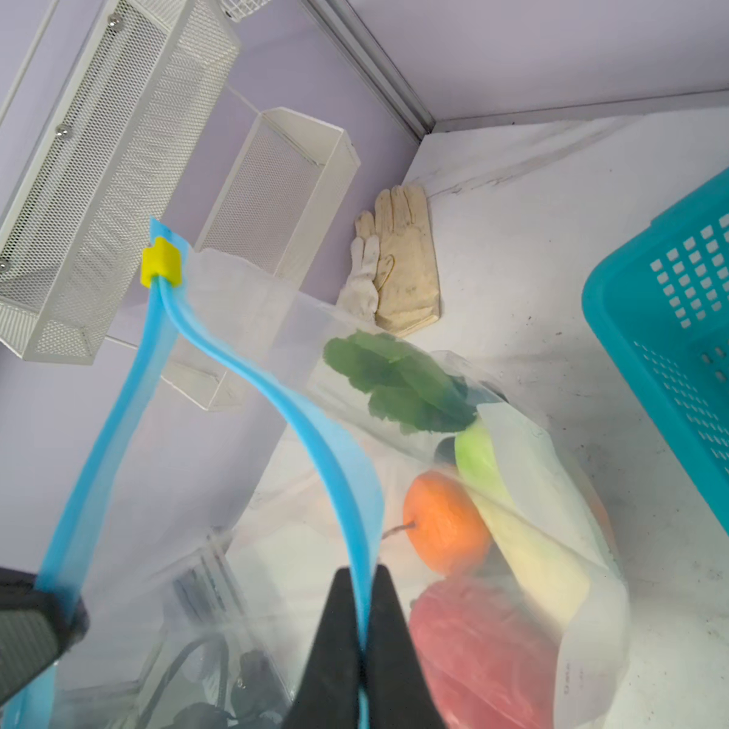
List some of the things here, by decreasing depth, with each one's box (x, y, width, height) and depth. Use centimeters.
1. beige work glove: [374, 186, 66, 151], 56.1 cm
2. white mesh basket: [163, 108, 197, 302], 55.7 cm

